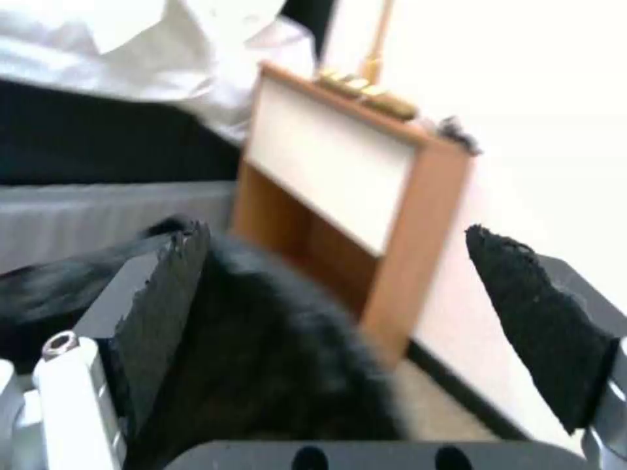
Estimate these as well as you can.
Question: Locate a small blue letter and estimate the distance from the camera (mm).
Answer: I don't see any small blue letter in this image.

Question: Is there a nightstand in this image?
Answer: Yes.

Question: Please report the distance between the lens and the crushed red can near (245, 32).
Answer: There isn't a crushed red can in this view.

